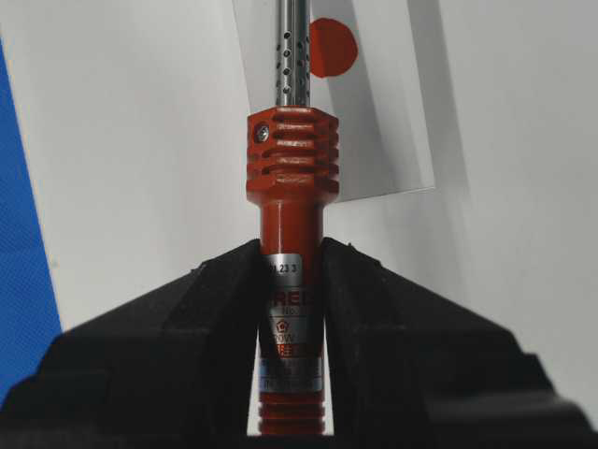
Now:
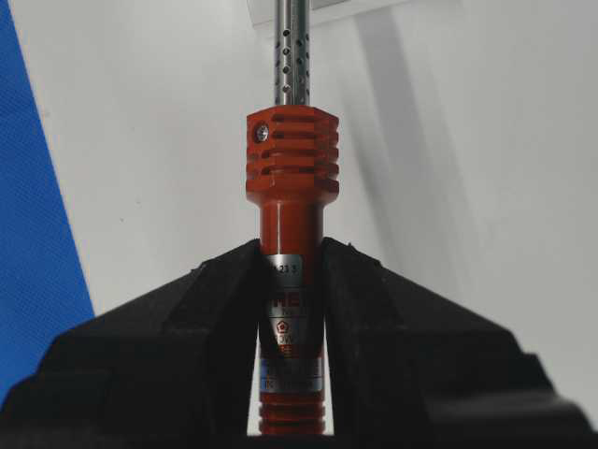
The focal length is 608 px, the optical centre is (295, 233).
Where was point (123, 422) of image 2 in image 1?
on the gripper
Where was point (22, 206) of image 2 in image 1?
[23, 342]
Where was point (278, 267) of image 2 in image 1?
moved
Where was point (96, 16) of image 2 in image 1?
[112, 170]
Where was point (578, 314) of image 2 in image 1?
out of view
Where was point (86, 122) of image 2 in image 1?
[95, 273]
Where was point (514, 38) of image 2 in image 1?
[519, 230]
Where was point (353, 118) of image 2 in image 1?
hidden
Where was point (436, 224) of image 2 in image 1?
hidden
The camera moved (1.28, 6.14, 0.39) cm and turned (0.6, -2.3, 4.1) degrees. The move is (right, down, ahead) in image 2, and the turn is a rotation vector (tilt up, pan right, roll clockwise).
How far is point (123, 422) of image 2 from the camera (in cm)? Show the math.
In image 1: it moves with the camera, so can't triangulate
Depth by eye ≈ 7.0 cm
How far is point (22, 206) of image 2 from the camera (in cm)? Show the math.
In image 1: (23, 342)
Lens distortion: small
Corrected for the turn = (23, 342) rotated by (-0.6, 2.3, -4.1) degrees = (60, 365)
Shift in y = 365 - 206 = 159 px
Pixels from centre = 365 - 233 = 132 px
Depth = (focal length * move down - pixels from centre * move ahead) / shift = (608 * 6.14 - 132 * 0.39) / 159 = (3733.12 - 51.48) / 159 = 3681.64 / 159 = 23.2 cm
